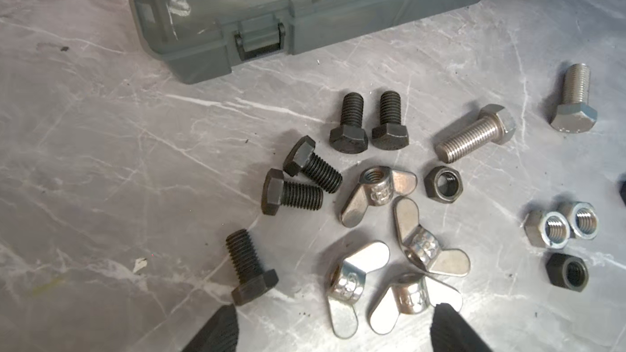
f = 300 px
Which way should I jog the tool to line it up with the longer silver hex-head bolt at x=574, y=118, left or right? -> right
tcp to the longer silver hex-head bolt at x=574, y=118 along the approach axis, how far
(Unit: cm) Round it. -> 14 cm
